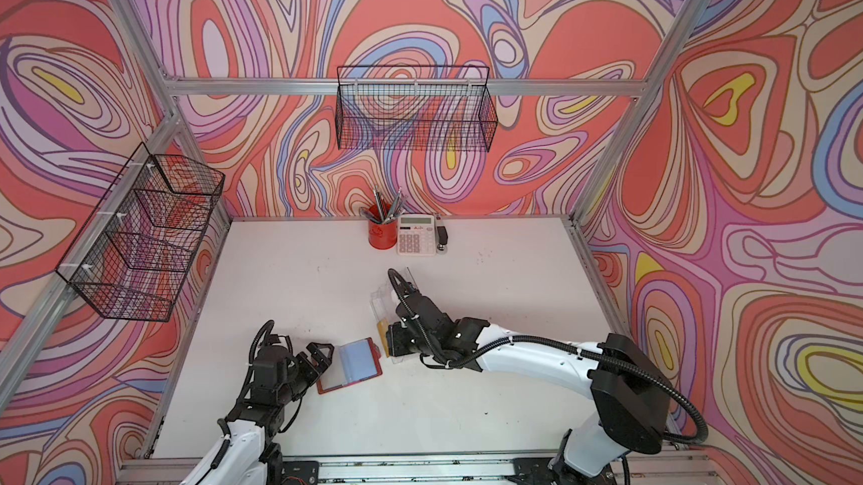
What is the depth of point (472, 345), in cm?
58.9
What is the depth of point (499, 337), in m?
0.578
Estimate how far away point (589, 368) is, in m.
0.469
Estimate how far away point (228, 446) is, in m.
0.542
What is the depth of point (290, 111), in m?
0.999
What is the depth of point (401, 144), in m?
1.099
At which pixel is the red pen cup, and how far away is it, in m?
(381, 236), 1.110 m
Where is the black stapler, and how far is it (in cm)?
(442, 236), 113.2 cm
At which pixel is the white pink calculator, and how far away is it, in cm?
(416, 233), 117.6 cm
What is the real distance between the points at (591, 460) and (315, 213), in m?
1.009
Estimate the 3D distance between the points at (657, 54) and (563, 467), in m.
0.949
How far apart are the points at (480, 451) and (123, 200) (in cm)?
90.9
